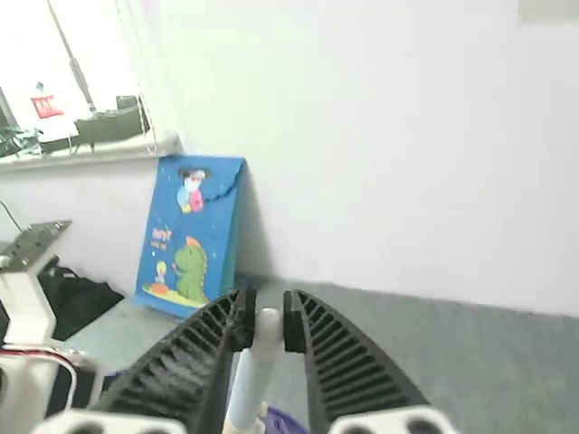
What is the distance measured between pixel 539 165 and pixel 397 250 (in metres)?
0.205

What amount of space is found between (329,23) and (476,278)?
0.368 m

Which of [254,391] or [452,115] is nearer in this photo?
[254,391]

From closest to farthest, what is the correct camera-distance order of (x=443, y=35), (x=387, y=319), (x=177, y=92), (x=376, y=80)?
(x=443, y=35) → (x=376, y=80) → (x=387, y=319) → (x=177, y=92)

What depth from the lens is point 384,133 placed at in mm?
514

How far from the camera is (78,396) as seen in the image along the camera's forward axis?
22.1cm

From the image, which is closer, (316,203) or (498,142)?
(498,142)

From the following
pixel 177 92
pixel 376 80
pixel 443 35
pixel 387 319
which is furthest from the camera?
pixel 177 92

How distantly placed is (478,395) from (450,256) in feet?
0.586

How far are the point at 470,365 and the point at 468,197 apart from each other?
0.634ft

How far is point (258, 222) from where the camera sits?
26.88 inches

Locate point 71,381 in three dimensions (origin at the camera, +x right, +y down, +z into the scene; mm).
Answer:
(-121, 88, 219)

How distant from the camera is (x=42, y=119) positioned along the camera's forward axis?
908 mm

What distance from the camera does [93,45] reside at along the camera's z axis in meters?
0.830

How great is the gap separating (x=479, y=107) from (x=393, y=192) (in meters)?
0.145

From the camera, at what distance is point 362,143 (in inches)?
21.04

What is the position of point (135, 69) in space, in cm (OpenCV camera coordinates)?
(-27.0, -24.6, 67.8)

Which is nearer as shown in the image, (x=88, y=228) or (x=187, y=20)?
(x=187, y=20)

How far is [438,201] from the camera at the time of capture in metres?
0.515

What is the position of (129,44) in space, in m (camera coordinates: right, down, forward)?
(-0.271, -0.278, 0.660)

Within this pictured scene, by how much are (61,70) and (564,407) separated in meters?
1.052

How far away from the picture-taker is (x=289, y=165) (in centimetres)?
60.3

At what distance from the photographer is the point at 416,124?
490 millimetres
